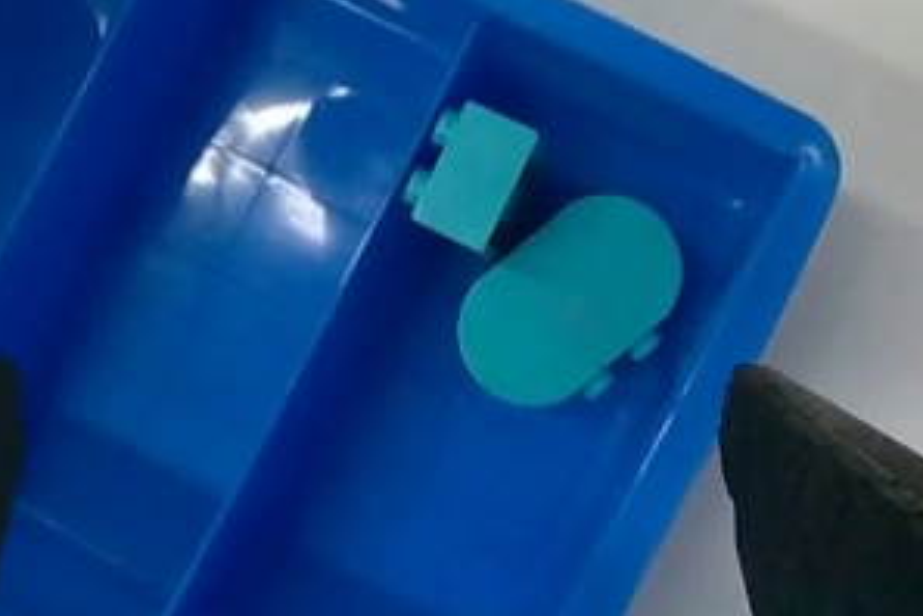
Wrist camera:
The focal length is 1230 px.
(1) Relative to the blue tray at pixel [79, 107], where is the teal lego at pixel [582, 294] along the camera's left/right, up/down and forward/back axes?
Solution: 12.9cm right / 4.8cm down / 0.4cm forward
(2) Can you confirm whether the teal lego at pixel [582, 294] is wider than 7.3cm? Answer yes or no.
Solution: no
